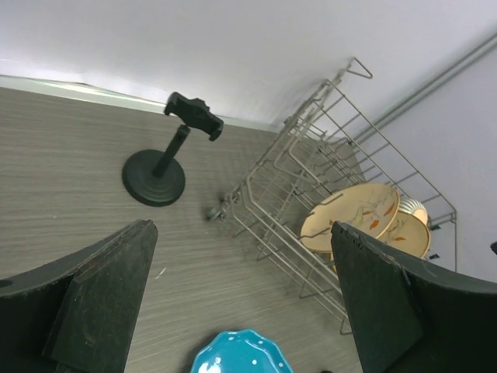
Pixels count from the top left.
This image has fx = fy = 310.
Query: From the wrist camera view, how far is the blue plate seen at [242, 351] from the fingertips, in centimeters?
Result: 41.0
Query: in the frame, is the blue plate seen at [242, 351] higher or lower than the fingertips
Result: lower
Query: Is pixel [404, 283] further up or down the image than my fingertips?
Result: down
